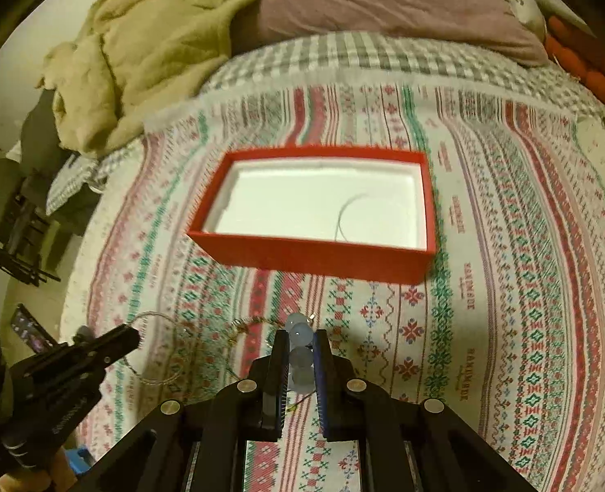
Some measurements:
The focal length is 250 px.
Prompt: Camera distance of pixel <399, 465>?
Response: around 3.6 cm

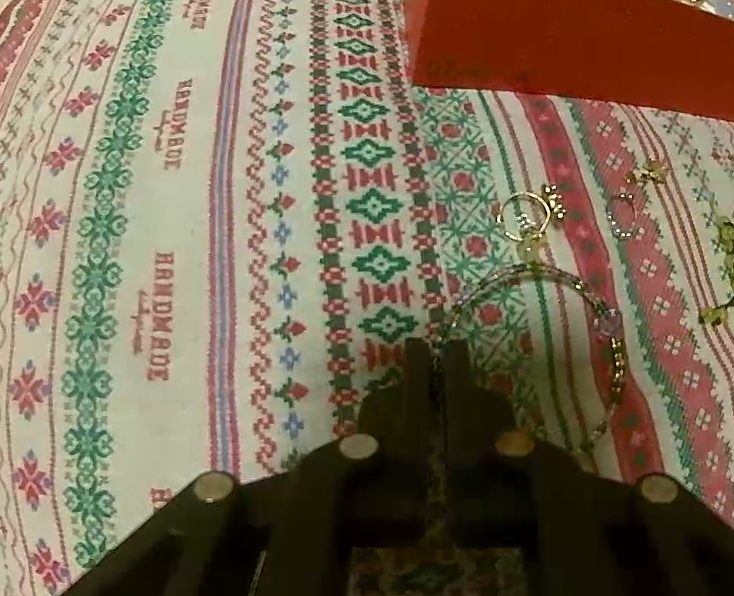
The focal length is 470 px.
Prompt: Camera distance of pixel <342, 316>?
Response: around 12.9 cm

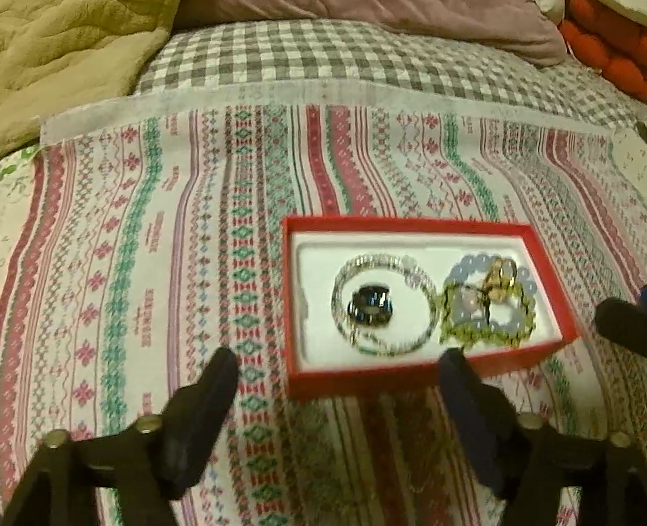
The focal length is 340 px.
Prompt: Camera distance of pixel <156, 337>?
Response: around 19.7 cm

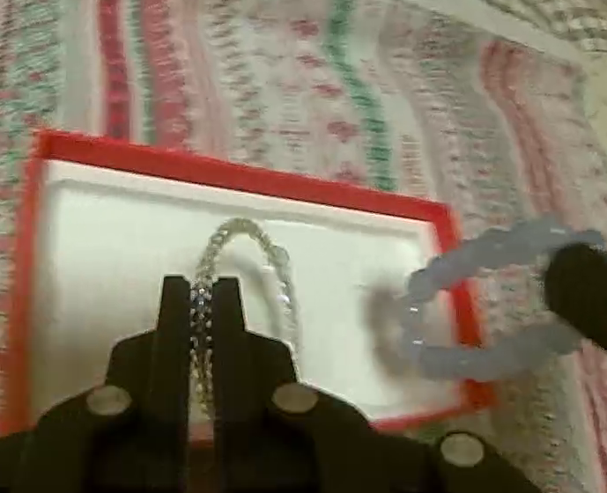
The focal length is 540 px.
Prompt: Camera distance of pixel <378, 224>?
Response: around 23.0 cm

